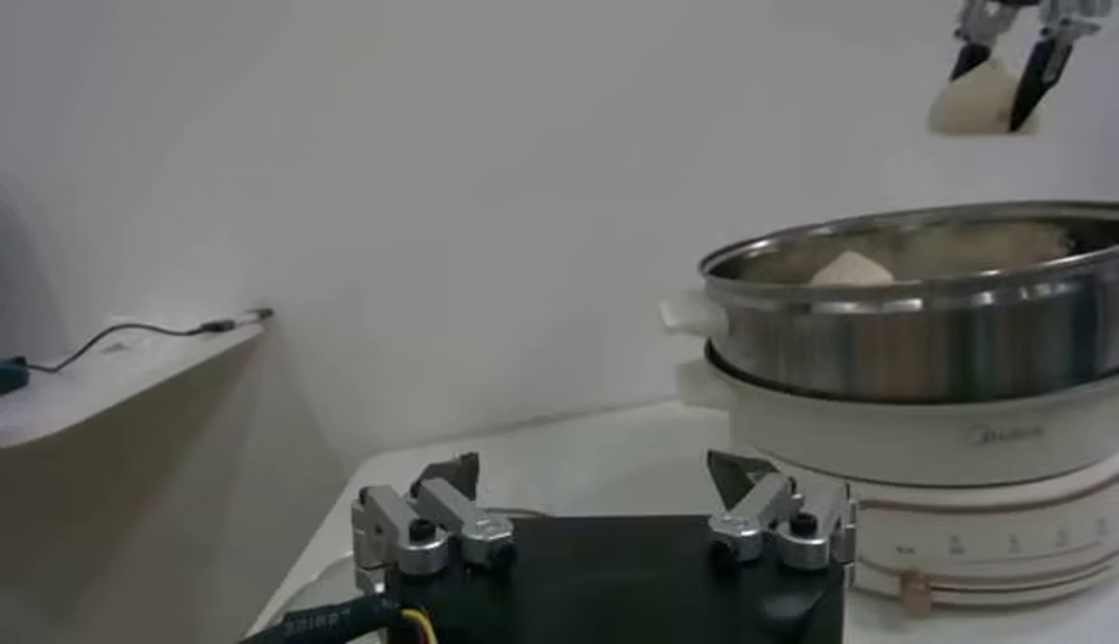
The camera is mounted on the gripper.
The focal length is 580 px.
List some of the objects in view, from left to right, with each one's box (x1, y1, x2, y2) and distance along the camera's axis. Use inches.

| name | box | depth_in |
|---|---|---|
| white wall shelf | [0, 324, 262, 450] | 21.9 |
| stainless steel steamer pot | [663, 201, 1119, 404] | 11.8 |
| white electric cooker | [677, 360, 1119, 612] | 13.0 |

